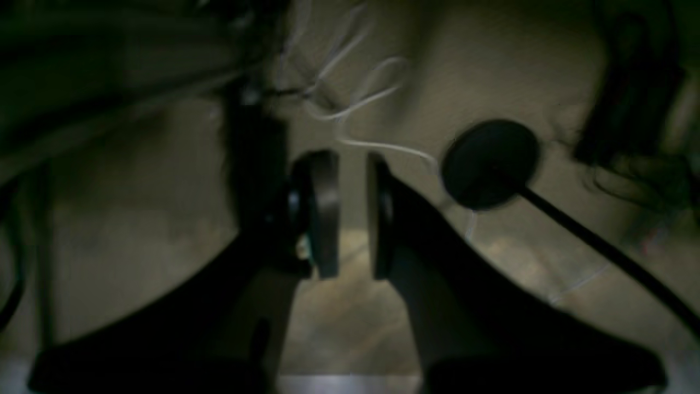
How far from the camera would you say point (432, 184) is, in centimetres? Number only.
58.2

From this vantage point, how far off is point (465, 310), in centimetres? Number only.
5.6

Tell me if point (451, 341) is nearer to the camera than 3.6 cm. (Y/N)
N

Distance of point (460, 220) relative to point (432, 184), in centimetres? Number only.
11.7

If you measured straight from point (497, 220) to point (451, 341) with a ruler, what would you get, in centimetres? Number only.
64.8

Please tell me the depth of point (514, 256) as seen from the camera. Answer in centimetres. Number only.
69.2

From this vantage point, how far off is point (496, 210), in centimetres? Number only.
63.1

